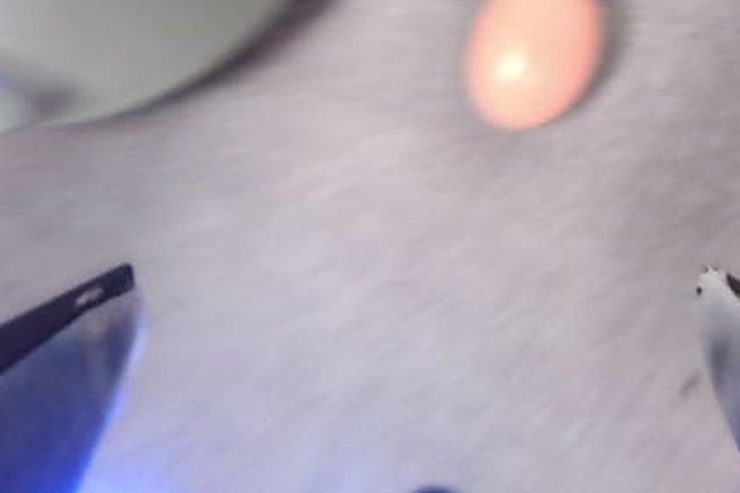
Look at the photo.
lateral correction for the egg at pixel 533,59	Right
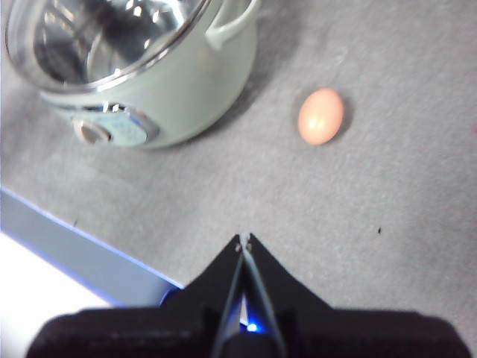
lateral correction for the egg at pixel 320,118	Right
